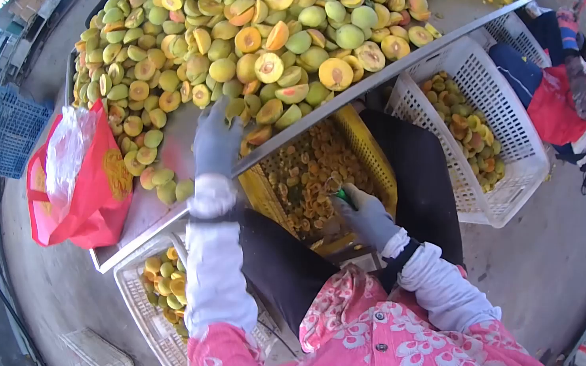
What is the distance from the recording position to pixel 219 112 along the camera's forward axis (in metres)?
0.379

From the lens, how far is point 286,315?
468 millimetres

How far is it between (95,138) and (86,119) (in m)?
0.064

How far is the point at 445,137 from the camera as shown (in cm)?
54.5

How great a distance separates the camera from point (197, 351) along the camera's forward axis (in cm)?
22.5

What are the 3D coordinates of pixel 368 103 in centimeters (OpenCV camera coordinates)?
(28.5, -30.0, 85.5)

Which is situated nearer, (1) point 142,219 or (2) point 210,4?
(2) point 210,4

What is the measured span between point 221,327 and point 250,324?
6.0 centimetres

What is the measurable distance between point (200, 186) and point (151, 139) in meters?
0.307

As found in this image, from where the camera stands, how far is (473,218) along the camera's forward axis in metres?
0.582

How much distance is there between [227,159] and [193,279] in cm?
18.1

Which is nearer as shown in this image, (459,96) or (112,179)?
(112,179)

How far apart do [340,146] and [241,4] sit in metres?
0.573

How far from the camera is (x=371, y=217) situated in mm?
401

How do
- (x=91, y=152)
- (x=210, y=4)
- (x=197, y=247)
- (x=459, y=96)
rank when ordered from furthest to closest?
(x=459, y=96) > (x=210, y=4) > (x=91, y=152) > (x=197, y=247)

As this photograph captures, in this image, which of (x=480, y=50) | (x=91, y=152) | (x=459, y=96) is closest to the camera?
(x=91, y=152)

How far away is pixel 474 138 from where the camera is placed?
688 millimetres

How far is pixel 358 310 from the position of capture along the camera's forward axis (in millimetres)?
401

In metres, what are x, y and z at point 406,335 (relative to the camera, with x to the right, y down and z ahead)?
(0.151, 0.200, 0.249)

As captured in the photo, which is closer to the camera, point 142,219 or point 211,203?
point 211,203

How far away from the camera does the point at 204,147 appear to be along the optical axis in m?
0.357

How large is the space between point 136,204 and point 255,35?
1.652ft

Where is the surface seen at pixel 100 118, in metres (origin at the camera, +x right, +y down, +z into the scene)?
(-0.417, -0.139, 0.392)
